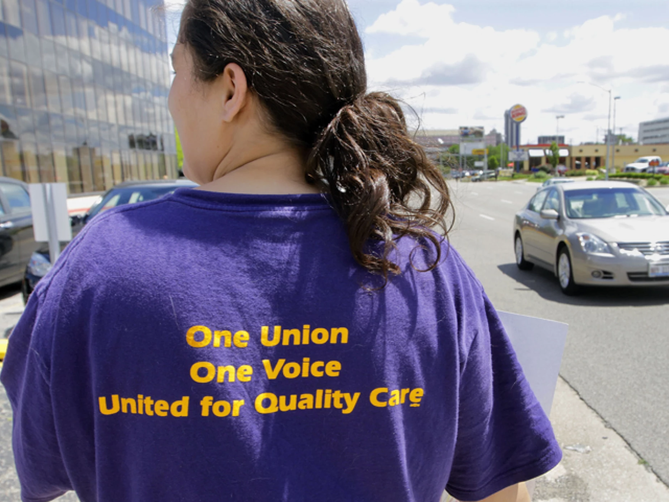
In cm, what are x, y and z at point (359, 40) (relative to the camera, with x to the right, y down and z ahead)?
(5, -40, 108)

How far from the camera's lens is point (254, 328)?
888mm

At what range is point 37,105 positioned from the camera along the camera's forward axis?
878 inches

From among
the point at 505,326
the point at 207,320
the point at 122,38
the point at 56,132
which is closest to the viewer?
the point at 207,320

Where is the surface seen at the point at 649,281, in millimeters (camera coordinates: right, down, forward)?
(4100, 402, 7430)

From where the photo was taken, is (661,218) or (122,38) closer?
(661,218)

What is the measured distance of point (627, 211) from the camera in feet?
27.9

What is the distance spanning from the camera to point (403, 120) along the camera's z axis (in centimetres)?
116

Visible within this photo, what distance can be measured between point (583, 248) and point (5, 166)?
782 inches

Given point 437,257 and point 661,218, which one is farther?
point 661,218

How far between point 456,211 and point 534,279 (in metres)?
8.54

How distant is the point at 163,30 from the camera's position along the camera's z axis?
4.56 feet

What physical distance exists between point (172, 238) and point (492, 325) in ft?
2.07

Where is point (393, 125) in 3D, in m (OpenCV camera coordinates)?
(0.11, -0.24, 1.08)

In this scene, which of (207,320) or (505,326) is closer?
(207,320)

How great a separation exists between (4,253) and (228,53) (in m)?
8.54

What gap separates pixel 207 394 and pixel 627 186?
31.7 ft

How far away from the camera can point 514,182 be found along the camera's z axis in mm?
68171

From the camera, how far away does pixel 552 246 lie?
860 centimetres

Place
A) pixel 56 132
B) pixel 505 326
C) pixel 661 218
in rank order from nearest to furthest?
pixel 505 326, pixel 661 218, pixel 56 132

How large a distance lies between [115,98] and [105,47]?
240cm

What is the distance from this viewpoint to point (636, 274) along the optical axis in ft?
24.4

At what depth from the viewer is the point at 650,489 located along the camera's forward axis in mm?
3223
